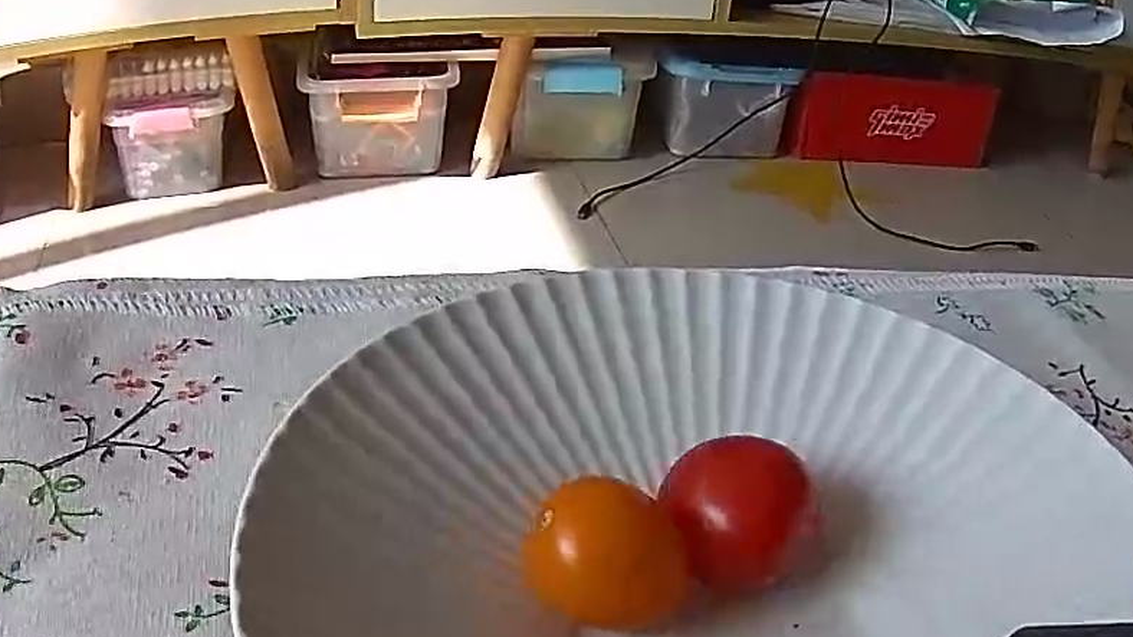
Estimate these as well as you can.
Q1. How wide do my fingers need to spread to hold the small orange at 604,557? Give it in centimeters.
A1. Roughly 3.7 cm

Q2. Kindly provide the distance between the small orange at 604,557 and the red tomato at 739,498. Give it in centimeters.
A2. Roughly 3.6 cm

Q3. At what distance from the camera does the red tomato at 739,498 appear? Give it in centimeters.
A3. Roughly 23.9 cm

